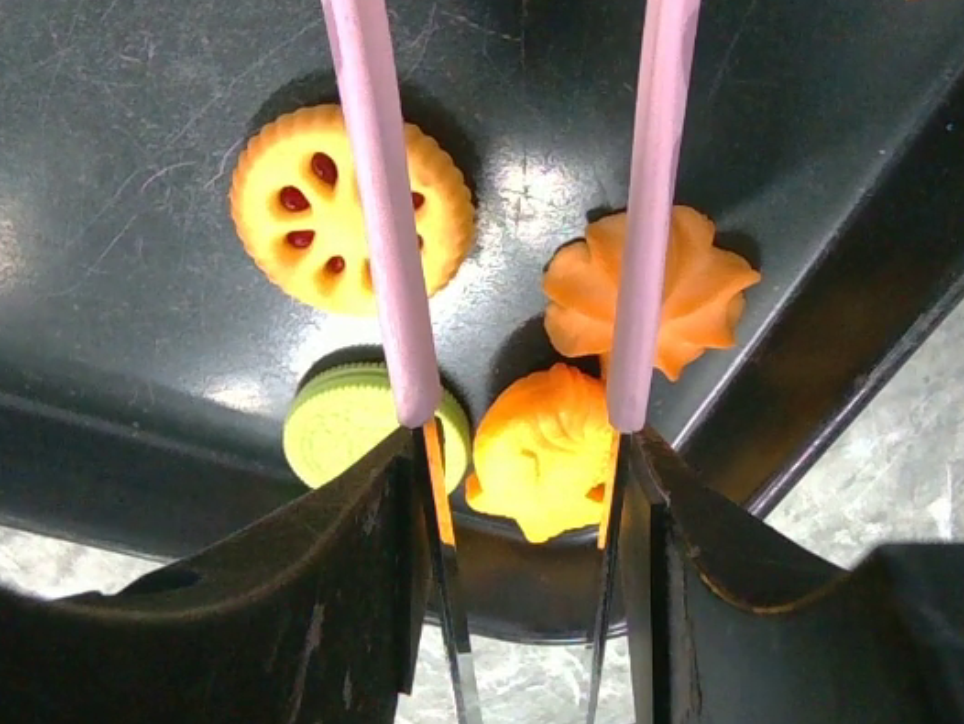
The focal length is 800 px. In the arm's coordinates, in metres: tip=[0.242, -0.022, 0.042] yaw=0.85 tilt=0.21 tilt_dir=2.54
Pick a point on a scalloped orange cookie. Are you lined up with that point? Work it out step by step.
Scalloped orange cookie: pixel (297, 211)
Going straight down, the gripper lands at: (540, 330)
Offset right in the image ~ -0.045 m
Offset up in the image ~ 0.032 m
Image right, in the arm's axes = (cos(yaw), sin(yaw)) = (cos(0.85), sin(0.85)) = (0.660, 0.751)
Image up, in the arm's axes = (-sin(yaw), cos(yaw)) = (-0.751, 0.660)
Move = offset right * image right + offset up * image up = -0.045 * (0.660, 0.751) + 0.032 * (-0.751, 0.660) = (-0.054, -0.013) m
Target = tip + move = (0.242, -0.022) + (-0.054, -0.013) = (0.188, -0.035) m
Length of the move = sqrt((-0.054)**2 + (-0.013)**2) = 0.056 m
Lined up (within 0.02 m)? 0.056 >= 0.02, so no
